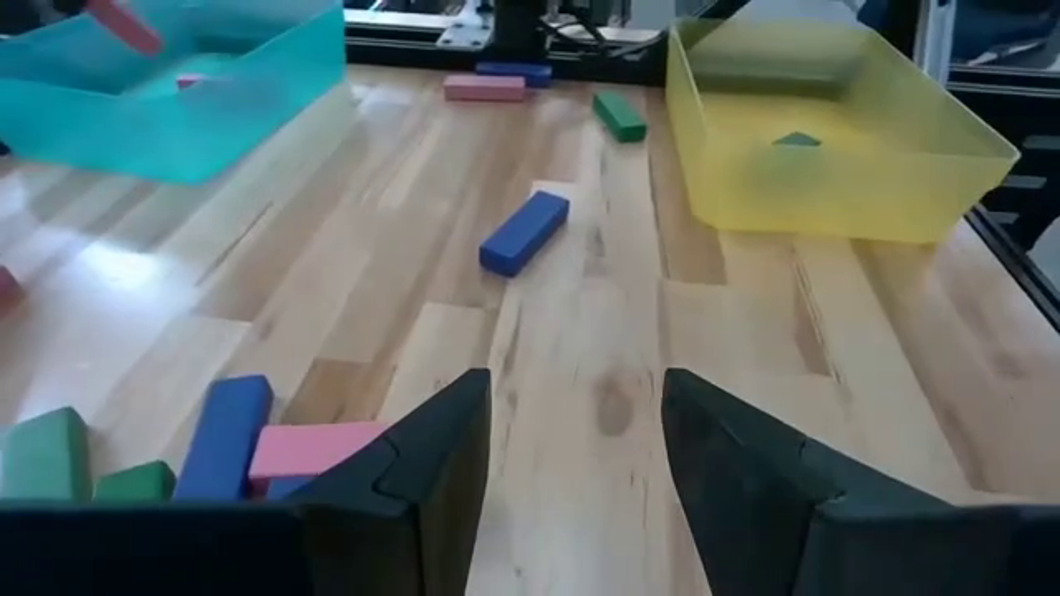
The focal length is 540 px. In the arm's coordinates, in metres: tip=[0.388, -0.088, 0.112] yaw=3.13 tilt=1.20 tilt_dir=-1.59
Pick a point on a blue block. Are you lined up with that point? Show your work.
Blue block: at (520, 237)
Spot straight below the gripper: below the picture
Offset right in the picture ≈ -0.016 m
Offset up in the picture ≈ 0.204 m
Picture right, in the arm's axes = (cos(yaw), sin(yaw)) = (cos(3.13), sin(3.13)) = (-1.000, 0.012)
Picture up, in the arm's axes = (-sin(yaw), cos(yaw)) = (-0.012, -1.000)
Move = offset right * picture right + offset up * picture up = -0.016 * (-1.000, 0.012) + 0.204 * (-0.012, -1.000) = (0.014, -0.204) m
Target = tip + move = (0.388, -0.088) + (0.014, -0.204) = (0.402, -0.292) m
Length of the move = sqrt(0.014^2 + (-0.204)^2) = 0.204 m
Lined up (within 0.02 m)? 0.204 >= 0.02, so no
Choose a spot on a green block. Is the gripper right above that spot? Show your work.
Green block: at (626, 126)
Spot straight below the gripper: below the picture
Offset right in the picture ≈ 0.070 m
Offset up in the picture ≈ 0.367 m
Picture right, in the arm's axes = (cos(yaw), sin(yaw)) = (cos(3.13), sin(3.13)) = (-1.000, 0.012)
Picture up, in the arm's axes = (-sin(yaw), cos(yaw)) = (-0.012, -1.000)
Move = offset right * picture right + offset up * picture up = 0.070 * (-1.000, 0.012) + 0.367 * (-0.012, -1.000) = (-0.074, -0.366) m
Target = tip + move = (0.388, -0.088) + (-0.074, -0.366) = (0.314, -0.454) m
Length of the move = sqrt((-0.074)^2 + (-0.366)^2) = 0.373 m
Lined up (within 0.02 m)? 0.373 >= 0.02, so no
